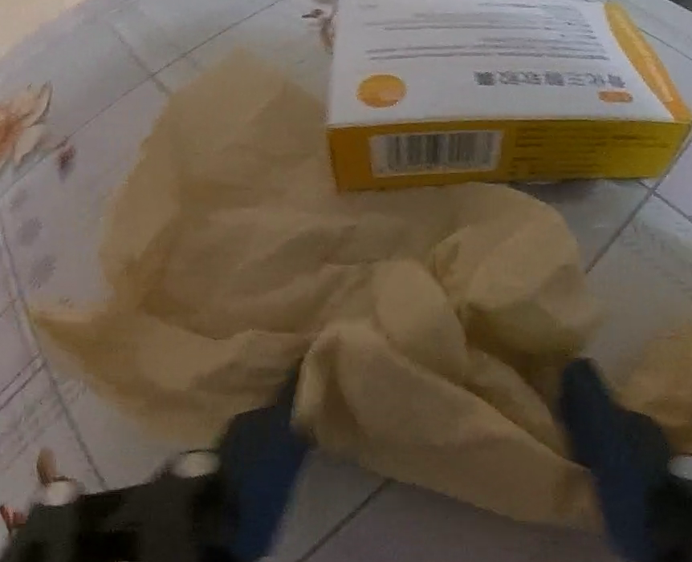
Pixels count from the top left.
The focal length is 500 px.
The distance from the camera to point (409, 16) minus the distance to point (474, 86) comes out to 2 centimeters.
The distance from the camera to point (31, 163) minus the distance to point (131, 298) comes out to 5 centimeters.
From where the picture was taken, point (356, 162) is about 14 centimeters away.
The estimated distance from point (180, 381) to point (356, 162) is 8 centimeters.
Measured from the camera, point (180, 381) is 12 centimeters away.
From the viewpoint of this photo, point (331, 320) is 13 centimeters away.
Point (31, 163) and point (131, 298) are 11 centimeters apart.
